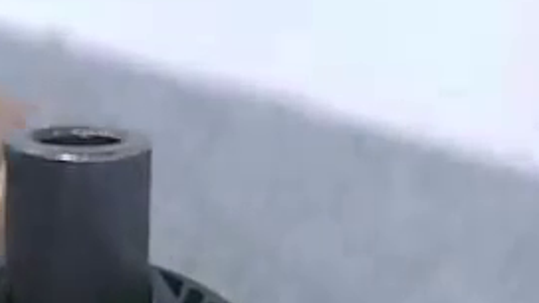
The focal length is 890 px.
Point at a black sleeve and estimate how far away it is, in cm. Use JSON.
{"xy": [76, 246], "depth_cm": 11.1}
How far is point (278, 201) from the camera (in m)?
0.376
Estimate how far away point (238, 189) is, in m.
0.376
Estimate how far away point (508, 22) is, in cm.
43.8
